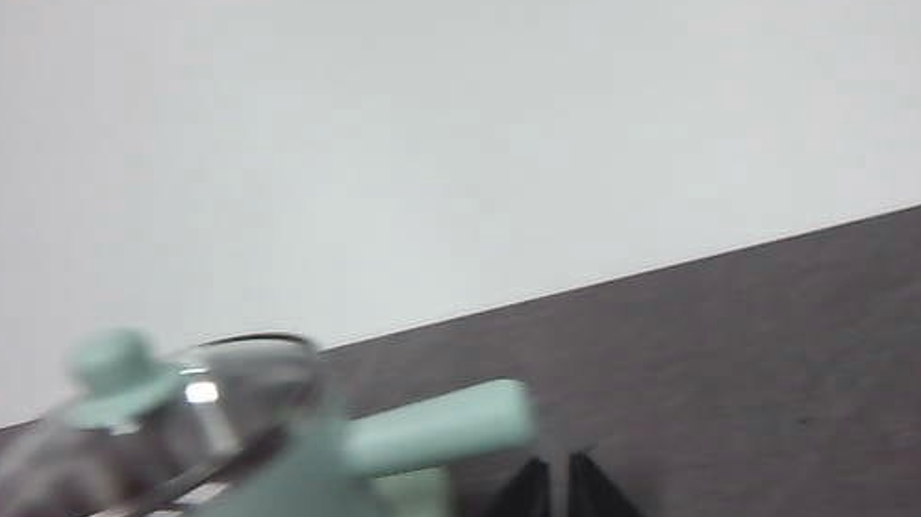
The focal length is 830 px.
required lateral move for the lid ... Left.
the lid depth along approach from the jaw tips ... 19.6 cm.
